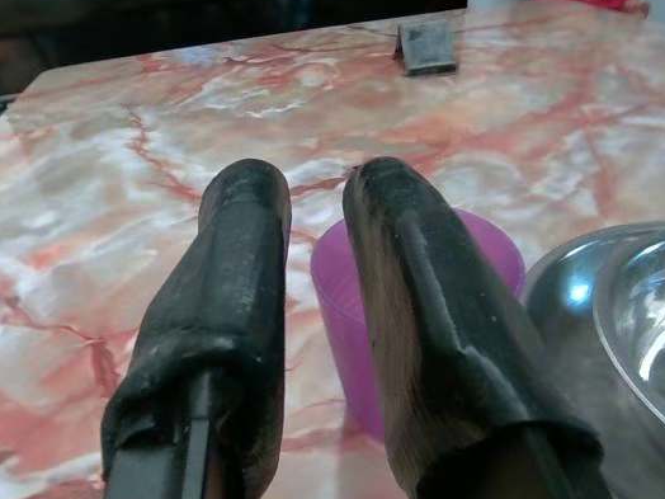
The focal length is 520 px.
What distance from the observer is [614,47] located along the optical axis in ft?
2.044

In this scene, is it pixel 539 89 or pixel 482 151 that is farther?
pixel 539 89

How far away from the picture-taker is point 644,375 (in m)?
0.230

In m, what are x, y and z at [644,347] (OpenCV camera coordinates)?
(0.138, 0.043, 0.235)

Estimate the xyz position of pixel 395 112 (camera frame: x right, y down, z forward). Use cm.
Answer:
(6.1, -13.7, 51.0)

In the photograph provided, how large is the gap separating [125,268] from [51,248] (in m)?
0.072

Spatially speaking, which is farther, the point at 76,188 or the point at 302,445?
the point at 76,188

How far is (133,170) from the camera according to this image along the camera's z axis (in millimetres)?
450

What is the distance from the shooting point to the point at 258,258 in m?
0.068

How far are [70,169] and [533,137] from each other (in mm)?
418

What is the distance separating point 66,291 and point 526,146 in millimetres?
365

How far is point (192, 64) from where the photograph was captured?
2.390 ft

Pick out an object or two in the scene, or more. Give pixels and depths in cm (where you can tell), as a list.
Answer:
- cup [495,259]
- bowl [659,310]: 23.9 cm

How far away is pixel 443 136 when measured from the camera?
455mm

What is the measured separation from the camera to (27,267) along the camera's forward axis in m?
0.339

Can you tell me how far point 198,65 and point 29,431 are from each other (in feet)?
1.977

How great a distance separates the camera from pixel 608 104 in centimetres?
48.8
